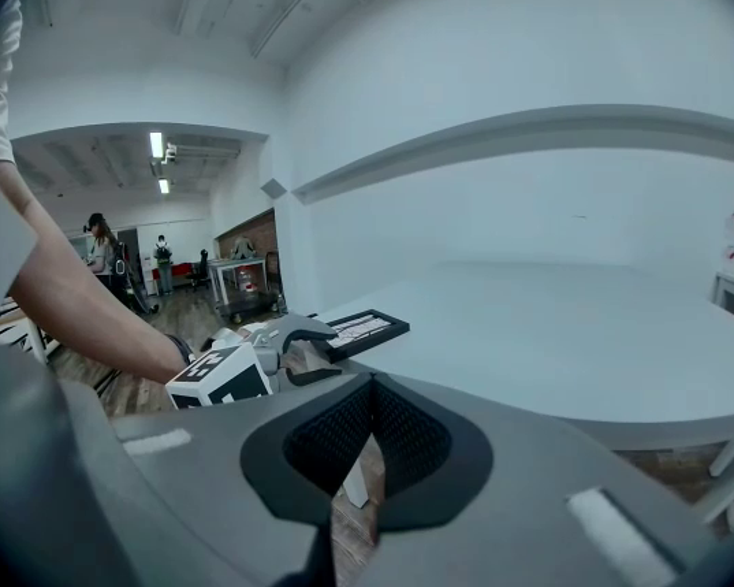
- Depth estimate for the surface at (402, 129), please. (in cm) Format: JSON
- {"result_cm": 96.3}
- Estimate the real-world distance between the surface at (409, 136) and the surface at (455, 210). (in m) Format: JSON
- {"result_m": 0.499}
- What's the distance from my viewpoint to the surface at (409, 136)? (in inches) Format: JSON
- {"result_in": 37.4}
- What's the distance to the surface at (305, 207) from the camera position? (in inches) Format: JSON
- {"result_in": 78.8}
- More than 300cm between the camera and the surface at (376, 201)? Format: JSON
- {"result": false}
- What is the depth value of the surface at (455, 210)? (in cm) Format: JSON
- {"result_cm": 104.3}
